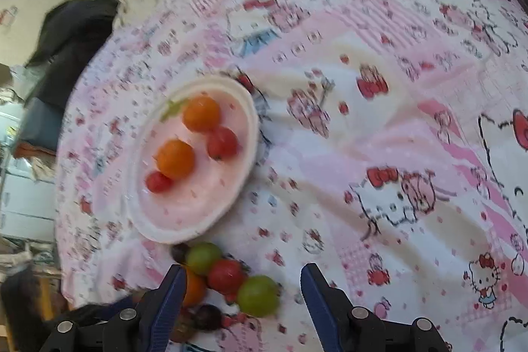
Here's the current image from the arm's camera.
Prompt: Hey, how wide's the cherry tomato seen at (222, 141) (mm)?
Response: 31

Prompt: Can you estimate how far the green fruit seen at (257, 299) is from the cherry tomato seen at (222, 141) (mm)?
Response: 146

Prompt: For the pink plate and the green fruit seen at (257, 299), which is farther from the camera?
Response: pink plate

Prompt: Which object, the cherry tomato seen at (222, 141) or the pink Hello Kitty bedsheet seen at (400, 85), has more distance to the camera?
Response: cherry tomato

